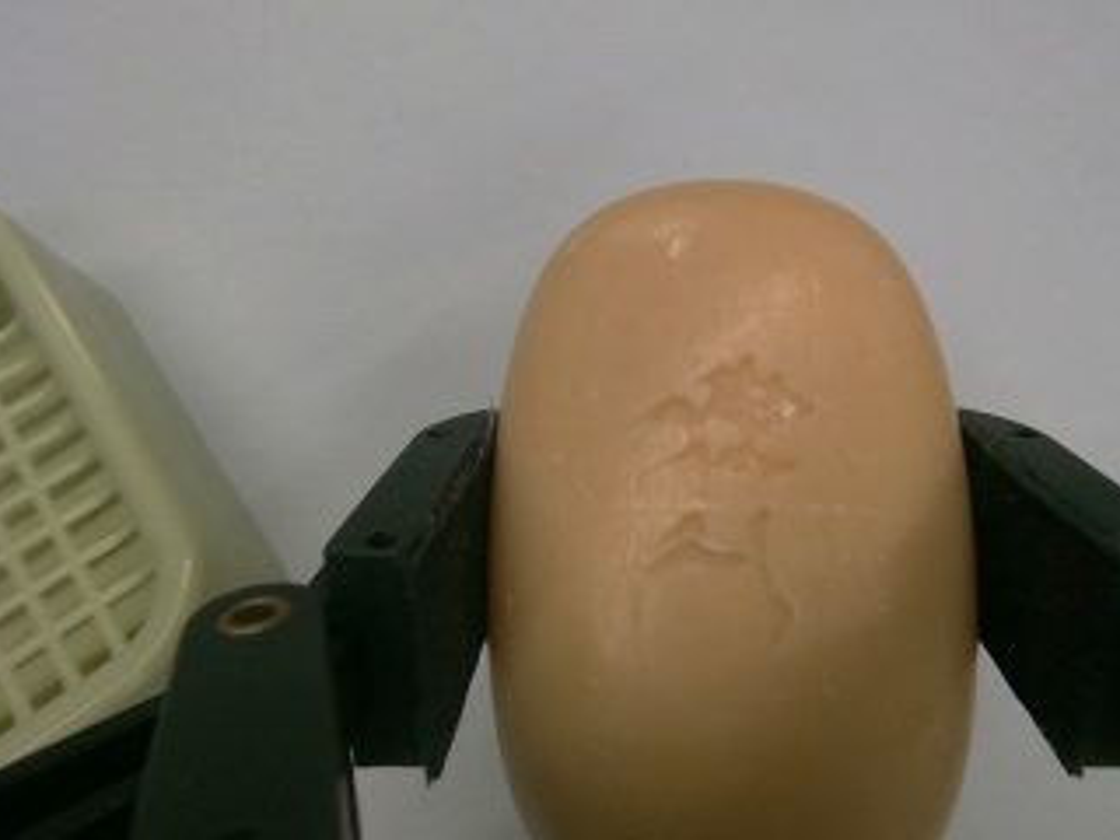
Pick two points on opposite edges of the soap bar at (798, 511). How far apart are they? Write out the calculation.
Actual span ≈ 5.2 cm
Edge pixels: (495, 511), (967, 511)
Span in pixels = 967 - 495 = 472 px
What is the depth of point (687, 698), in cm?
7.2
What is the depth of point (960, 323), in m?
0.180
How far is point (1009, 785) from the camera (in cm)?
14.0
